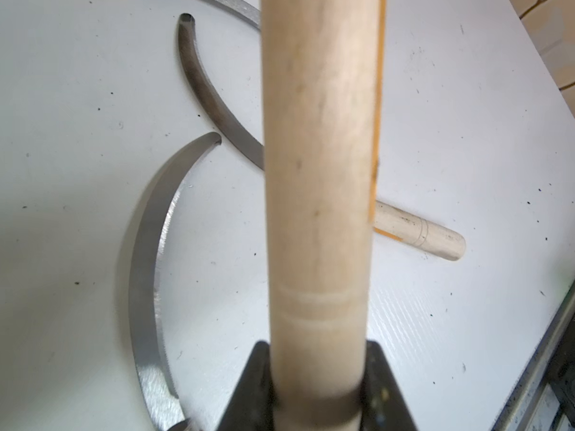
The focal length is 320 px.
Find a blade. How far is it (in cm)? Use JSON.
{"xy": [228, 123], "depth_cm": 22.5}
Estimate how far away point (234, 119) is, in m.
0.23
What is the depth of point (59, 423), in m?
0.15
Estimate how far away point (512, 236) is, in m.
0.34
